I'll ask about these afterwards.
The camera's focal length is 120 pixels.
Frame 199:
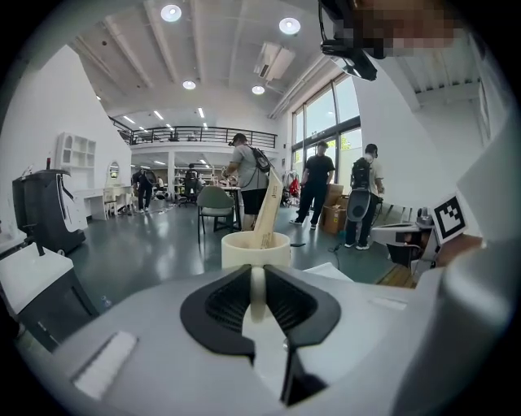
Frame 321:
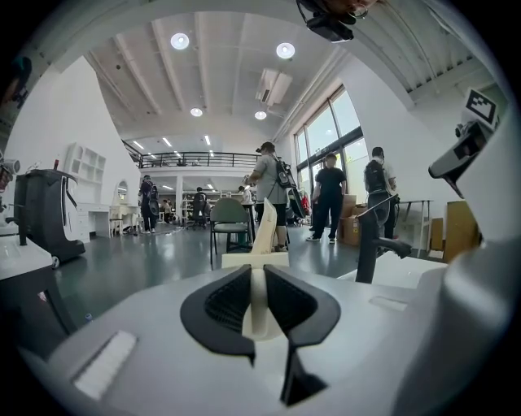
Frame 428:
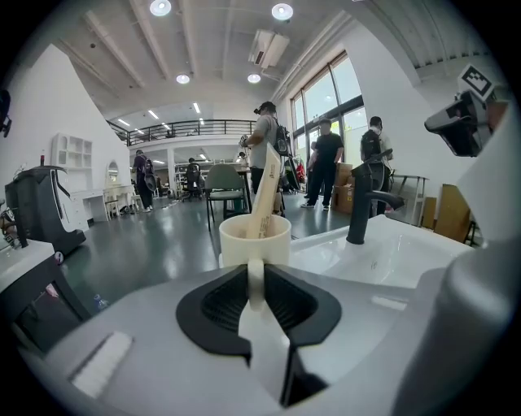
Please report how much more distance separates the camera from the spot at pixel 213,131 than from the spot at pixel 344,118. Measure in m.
2.80

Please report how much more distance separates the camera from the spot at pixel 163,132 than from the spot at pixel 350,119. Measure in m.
2.21

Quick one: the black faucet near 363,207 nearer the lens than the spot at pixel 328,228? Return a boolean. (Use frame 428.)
True

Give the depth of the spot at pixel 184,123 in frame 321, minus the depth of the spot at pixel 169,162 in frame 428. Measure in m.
0.73

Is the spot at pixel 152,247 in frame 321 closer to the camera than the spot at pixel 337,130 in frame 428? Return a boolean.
True

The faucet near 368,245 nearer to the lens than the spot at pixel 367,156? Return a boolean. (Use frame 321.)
True

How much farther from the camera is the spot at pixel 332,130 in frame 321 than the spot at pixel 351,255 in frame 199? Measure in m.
1.98

